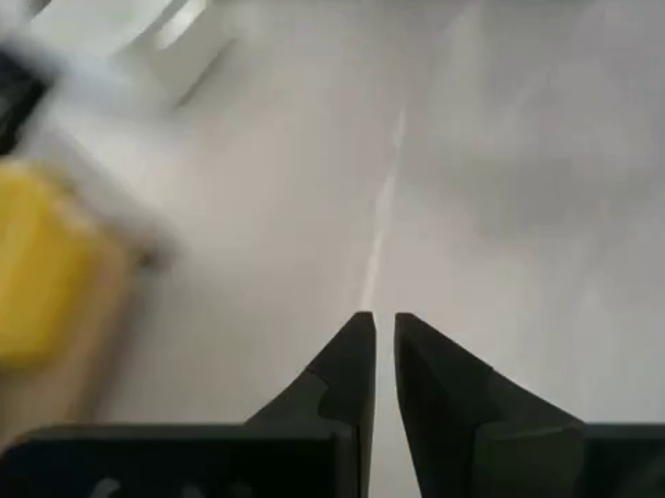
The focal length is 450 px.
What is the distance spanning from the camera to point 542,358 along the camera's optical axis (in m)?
0.307

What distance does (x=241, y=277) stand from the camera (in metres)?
0.377

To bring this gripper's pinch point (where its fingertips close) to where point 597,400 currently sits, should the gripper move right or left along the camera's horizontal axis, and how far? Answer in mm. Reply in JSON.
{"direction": "right", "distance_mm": 163}

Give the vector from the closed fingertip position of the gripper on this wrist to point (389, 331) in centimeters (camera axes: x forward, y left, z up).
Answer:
(22.4, -3.0, -4.1)

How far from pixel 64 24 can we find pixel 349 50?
1.006 ft

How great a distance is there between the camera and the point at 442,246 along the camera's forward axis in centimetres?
35.6

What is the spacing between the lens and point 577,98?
1.259ft

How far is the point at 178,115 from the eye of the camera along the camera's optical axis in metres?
0.479

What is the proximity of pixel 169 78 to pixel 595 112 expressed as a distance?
0.394 meters

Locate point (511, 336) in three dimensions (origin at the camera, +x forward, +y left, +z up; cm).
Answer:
(31.7, -12.9, -6.3)

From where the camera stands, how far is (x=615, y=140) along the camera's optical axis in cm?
36.0

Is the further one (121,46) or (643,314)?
(121,46)

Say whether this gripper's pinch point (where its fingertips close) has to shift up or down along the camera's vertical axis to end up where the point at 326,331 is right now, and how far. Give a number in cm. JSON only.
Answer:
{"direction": "down", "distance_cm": 4.3}

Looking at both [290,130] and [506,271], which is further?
[290,130]

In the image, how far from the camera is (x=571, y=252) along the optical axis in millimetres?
335

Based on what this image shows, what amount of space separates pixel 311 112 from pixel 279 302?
197 millimetres

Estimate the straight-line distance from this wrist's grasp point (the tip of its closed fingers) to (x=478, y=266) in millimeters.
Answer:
255

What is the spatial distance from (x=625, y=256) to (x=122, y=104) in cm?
51.3

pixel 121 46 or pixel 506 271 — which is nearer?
pixel 506 271

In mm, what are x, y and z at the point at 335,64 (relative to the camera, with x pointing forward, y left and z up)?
(468, -4, 192)

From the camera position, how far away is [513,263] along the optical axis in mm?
340

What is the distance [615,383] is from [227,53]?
0.487m

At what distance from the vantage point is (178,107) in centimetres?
48.4

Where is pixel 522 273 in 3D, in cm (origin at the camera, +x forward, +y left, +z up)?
(33.5, -14.4, -1.8)

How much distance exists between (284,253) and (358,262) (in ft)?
0.207
